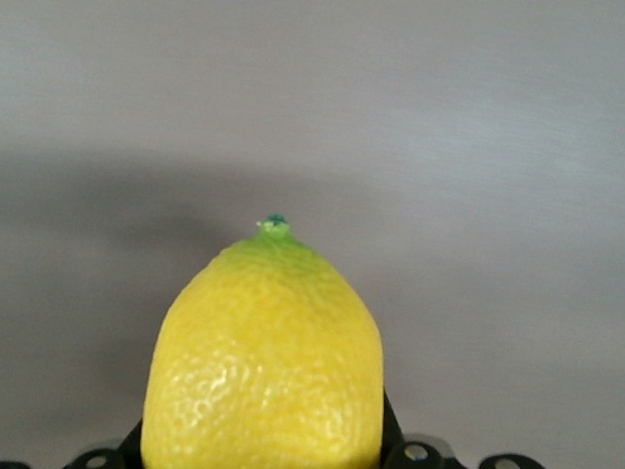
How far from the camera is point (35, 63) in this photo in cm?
21.4

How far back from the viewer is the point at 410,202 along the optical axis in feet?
0.717

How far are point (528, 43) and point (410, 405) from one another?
6.70 inches

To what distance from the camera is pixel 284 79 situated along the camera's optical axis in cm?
21.3

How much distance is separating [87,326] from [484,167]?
0.197m

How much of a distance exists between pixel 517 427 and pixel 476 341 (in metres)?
0.047

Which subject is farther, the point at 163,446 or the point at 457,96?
the point at 457,96

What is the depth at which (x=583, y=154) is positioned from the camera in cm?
21.4

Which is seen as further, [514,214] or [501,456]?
[514,214]

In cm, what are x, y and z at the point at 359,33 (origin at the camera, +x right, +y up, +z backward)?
(2.0, 8.7, -20.9)

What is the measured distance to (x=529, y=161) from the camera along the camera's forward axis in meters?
0.215

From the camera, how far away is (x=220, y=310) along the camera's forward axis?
0.106 meters

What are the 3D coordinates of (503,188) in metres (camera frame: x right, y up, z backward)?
(0.084, 0.020, -0.217)

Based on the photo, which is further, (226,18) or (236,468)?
(226,18)

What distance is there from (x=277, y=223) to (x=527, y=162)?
133 millimetres

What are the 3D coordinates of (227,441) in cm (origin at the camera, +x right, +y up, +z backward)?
(-1.7, -4.1, -9.7)

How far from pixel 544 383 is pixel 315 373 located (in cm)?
17.1

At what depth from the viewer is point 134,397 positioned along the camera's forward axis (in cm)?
23.4

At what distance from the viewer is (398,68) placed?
0.211m

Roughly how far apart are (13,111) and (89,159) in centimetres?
4.1

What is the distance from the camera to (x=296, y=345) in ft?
0.334
